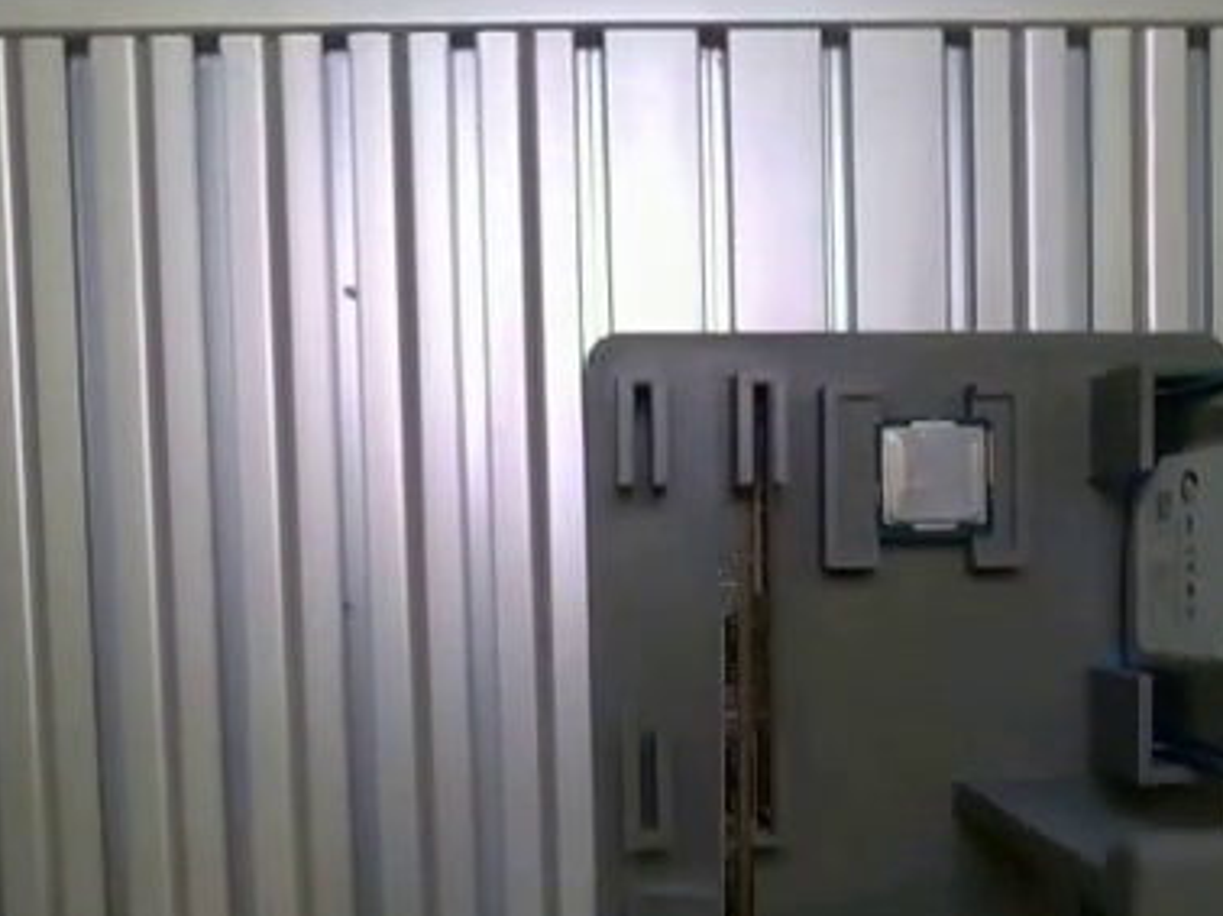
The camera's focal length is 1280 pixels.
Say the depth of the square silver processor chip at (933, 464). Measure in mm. 392 millimetres
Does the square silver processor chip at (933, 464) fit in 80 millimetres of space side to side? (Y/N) Y
